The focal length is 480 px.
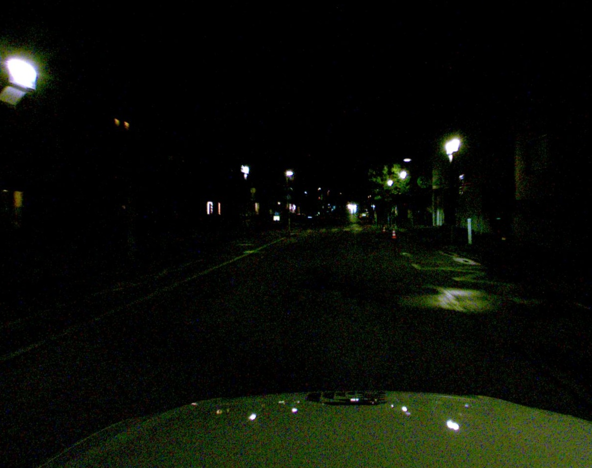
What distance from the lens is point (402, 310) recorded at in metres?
7.37

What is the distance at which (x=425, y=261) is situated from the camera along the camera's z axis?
14161mm

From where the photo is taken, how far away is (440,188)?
115 feet

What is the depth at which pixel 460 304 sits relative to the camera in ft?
25.2

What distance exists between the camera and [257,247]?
21.4 m

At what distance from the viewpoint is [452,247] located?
18.6 m

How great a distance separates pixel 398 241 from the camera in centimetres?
2300

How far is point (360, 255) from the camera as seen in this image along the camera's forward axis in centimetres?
1670
